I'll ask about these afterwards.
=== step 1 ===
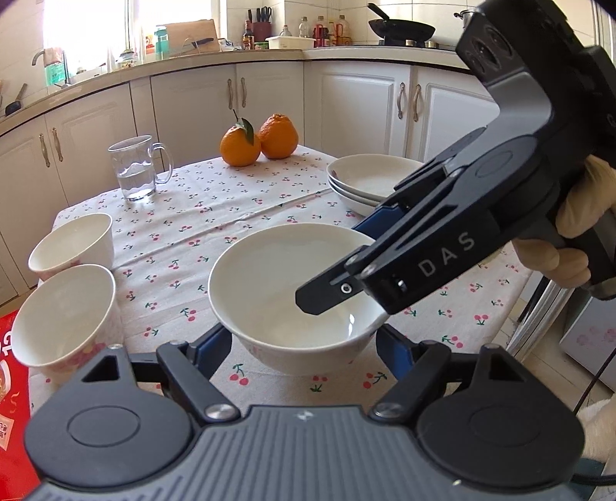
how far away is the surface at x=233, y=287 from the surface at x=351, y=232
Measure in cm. I get 8.4 cm.
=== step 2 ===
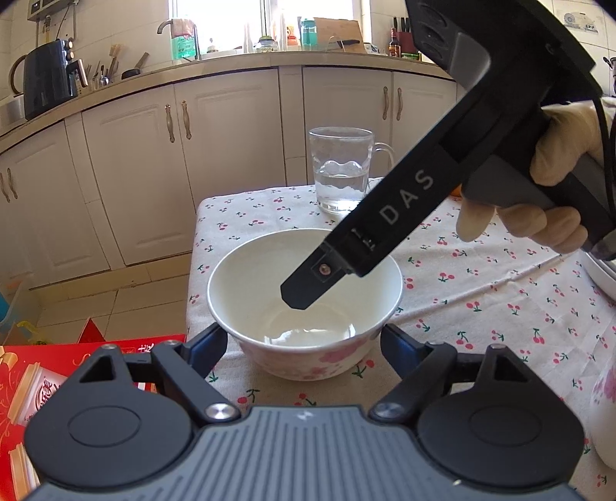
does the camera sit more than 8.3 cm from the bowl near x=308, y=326 yep
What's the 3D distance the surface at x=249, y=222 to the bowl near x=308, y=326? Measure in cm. I get 18.4 cm.
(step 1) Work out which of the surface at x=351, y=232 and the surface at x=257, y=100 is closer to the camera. The surface at x=351, y=232 is closer.
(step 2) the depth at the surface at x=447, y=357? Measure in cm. Maybe 8.6 cm.
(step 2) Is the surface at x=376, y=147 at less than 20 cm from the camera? nope
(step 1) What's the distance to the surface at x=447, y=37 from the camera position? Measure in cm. The depth is 95.4 cm.
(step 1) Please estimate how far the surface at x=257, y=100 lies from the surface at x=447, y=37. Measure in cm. The distance is about 100.3 cm.
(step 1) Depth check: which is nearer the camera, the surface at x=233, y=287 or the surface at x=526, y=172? Pretty sure it's the surface at x=526, y=172.
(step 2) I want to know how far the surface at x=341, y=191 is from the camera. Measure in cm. Estimated at 33.4 cm.
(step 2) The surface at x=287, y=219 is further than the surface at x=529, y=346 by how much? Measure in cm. It's 17.5 cm deeper.
